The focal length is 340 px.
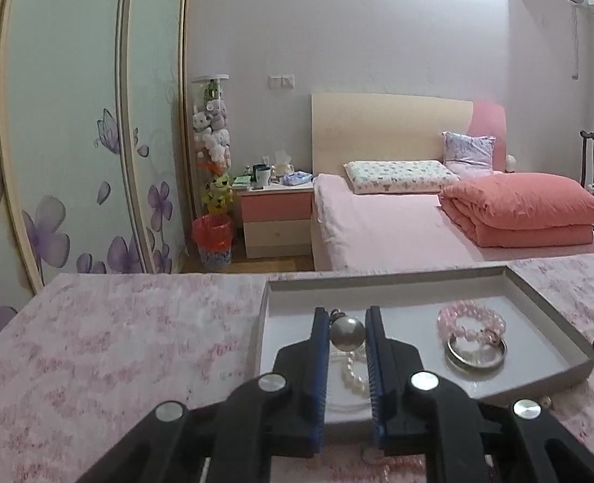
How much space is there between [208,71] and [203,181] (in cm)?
76.4

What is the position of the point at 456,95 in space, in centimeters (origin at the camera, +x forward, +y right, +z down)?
(209.8, 114.1, -107.9)

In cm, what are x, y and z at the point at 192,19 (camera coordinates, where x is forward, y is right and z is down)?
(189.4, -79.0, -151.5)

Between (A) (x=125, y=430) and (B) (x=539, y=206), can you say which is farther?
(B) (x=539, y=206)

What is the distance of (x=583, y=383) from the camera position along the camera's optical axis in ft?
0.727

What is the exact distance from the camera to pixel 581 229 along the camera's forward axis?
1.100 m

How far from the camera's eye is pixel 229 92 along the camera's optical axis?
2.107 metres

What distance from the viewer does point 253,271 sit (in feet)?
6.691

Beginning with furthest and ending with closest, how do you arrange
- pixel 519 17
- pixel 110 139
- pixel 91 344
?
1. pixel 519 17
2. pixel 110 139
3. pixel 91 344

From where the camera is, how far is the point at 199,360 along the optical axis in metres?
0.324

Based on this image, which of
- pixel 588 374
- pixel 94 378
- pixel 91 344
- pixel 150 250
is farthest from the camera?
pixel 150 250

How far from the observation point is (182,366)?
0.316m

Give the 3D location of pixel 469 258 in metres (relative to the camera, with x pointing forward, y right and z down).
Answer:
(1.138, 0.640, 0.066)

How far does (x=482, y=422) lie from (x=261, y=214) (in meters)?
2.040

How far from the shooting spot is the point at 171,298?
0.434 m

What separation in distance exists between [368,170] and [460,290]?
1.692 meters

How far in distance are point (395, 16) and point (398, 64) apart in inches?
14.46

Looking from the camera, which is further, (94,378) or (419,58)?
(419,58)

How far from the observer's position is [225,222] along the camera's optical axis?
2.097 metres

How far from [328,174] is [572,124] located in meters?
2.304

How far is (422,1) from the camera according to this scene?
6.011 feet

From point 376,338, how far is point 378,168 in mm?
2058

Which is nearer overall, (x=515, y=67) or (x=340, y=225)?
(x=340, y=225)
